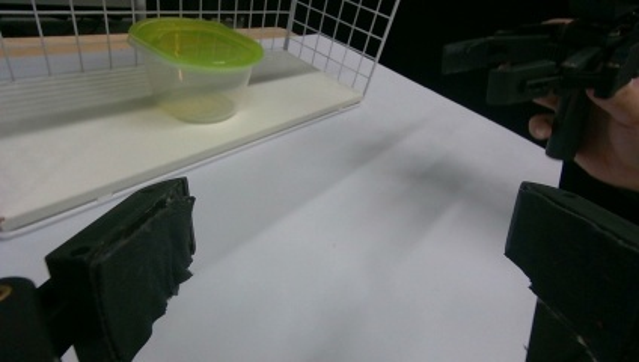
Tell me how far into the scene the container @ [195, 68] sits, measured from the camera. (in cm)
24.9 centimetres
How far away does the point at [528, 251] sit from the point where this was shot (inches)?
3.2 inches
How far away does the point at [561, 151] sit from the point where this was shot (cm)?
28.0 centimetres
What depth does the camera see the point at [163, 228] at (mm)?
75 millimetres
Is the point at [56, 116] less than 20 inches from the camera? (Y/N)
Y
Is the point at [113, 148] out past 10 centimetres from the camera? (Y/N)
Y
